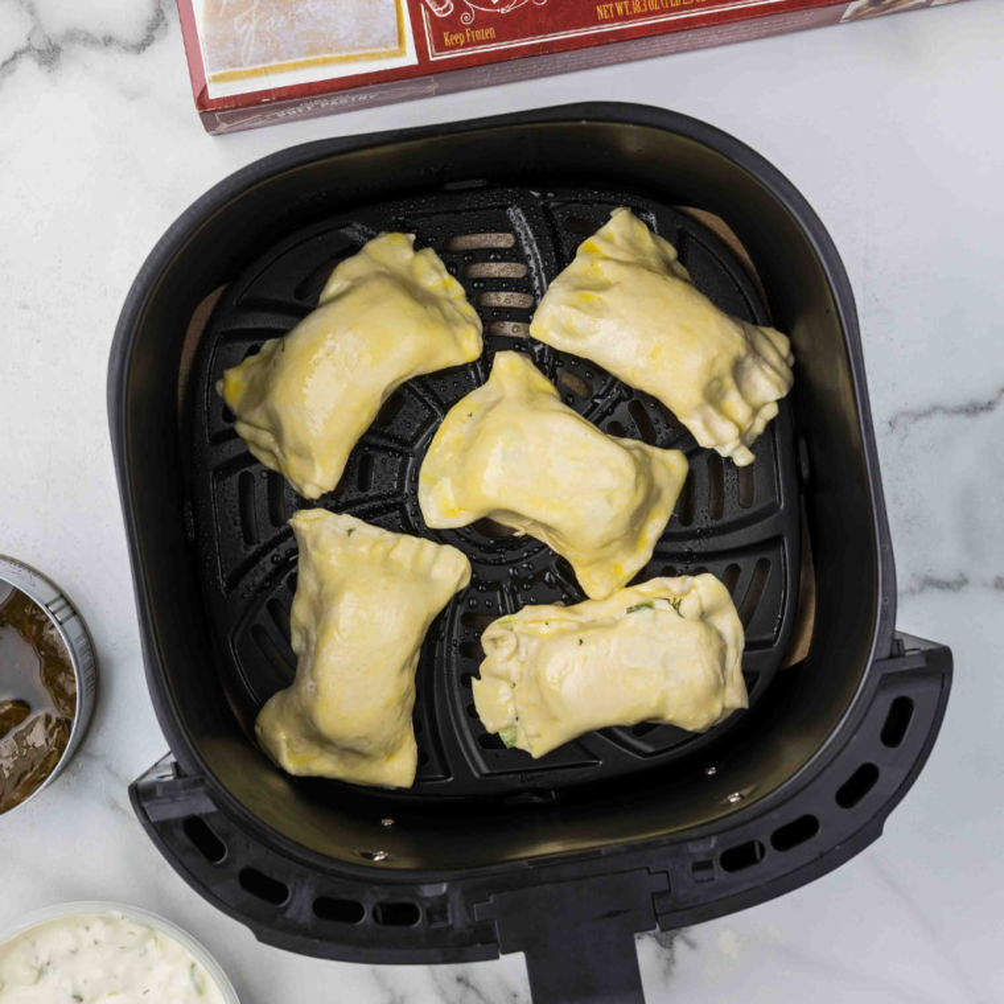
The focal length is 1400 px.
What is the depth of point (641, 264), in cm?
48.0
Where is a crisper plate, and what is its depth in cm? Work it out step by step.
Position in the image: (502, 562)
Edge pixels: (201, 345), (788, 630)
Apparent span = sqrt((788 - 201)^2 + (630 - 345)^2) = 653 px
Actual span: about 23.0 cm
Depth = focal length * actual span / apparent span = 1400 * 23.0 / 653 = 49.3 cm
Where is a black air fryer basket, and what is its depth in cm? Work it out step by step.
Position in the image: (729, 521)
Edge pixels: (393, 138), (630, 996)
Apparent span = sqrt((630 - 393)^2 + (996 - 138)^2) = 890 px
Actual span: about 29.9 cm
Depth = focal length * actual span / apparent span = 1400 * 29.9 / 890 = 47.0 cm
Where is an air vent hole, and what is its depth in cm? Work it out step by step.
Position in the image: (247, 507)
Edge pixels: (245, 470), (250, 546)
Apparent span = sqrt((250 - 245)^2 + (546 - 470)^2) = 76 px
Actual span: about 2.7 cm
Depth = focal length * actual span / apparent span = 1400 * 2.7 / 76 = 49.7 cm
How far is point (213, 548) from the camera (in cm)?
48.8
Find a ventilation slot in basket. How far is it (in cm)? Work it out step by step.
Position in the image: (478, 242)
Edge pixels: (443, 245), (515, 239)
Apparent span = sqrt((515 - 443)^2 + (245 - 239)^2) = 72 px
Actual span: about 2.6 cm
Depth = focal length * actual span / apparent span = 1400 * 2.6 / 72 = 50.6 cm
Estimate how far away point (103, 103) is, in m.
0.508
